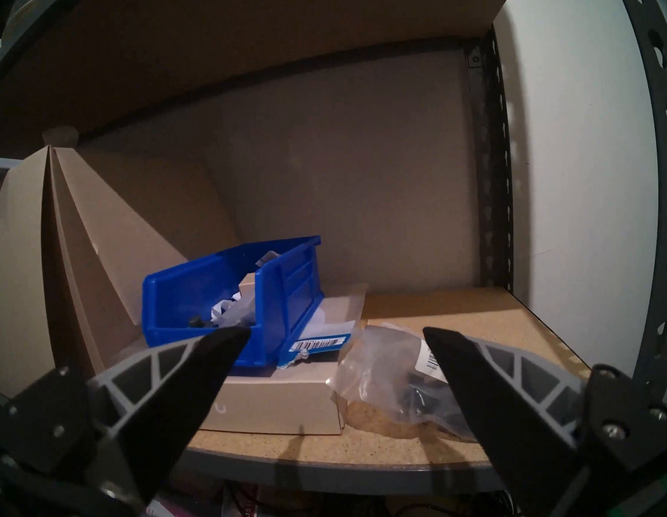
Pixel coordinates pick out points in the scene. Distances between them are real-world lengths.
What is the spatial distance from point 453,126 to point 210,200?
0.377 meters

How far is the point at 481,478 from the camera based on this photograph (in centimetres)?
15.3

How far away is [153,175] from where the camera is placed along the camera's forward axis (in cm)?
32.5

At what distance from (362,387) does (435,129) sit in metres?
0.378

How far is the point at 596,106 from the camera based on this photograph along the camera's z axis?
1.147 ft

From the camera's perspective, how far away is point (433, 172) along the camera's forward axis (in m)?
0.418

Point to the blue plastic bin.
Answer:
(222, 300)

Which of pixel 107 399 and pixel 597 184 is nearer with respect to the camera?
pixel 107 399

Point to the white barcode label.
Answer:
[430,359]

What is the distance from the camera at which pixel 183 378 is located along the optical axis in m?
0.075

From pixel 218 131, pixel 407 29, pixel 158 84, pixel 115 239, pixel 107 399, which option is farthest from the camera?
pixel 218 131

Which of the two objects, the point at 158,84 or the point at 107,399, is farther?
the point at 158,84

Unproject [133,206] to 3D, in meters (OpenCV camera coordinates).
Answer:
(-0.207, -0.053, 0.276)

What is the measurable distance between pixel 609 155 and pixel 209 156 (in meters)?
0.650

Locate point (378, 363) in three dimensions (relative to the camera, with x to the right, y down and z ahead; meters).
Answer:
(0.029, 0.068, 0.182)

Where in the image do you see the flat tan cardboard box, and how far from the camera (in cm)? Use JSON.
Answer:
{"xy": [280, 403], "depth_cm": 19.7}

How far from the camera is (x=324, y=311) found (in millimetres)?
312

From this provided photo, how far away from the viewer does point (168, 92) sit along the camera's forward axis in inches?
15.97

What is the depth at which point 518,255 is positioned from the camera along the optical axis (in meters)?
0.427

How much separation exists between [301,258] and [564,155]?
42.1 cm
